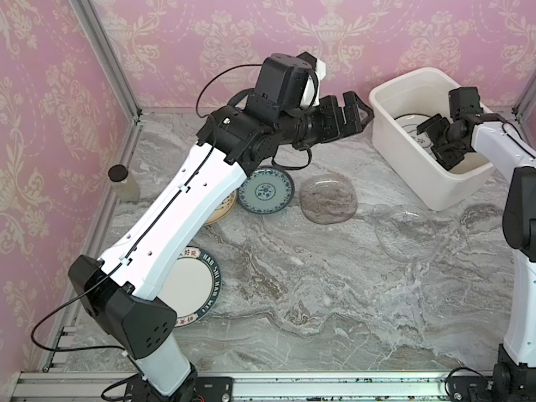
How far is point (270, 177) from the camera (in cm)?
108.0
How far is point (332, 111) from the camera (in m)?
0.61
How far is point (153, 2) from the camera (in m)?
1.00
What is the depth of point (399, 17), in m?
1.03
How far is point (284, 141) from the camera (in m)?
0.57
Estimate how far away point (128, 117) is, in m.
1.26
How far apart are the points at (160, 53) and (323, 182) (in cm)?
57.3
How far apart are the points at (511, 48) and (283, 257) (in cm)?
82.6
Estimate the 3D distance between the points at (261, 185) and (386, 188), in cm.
33.0
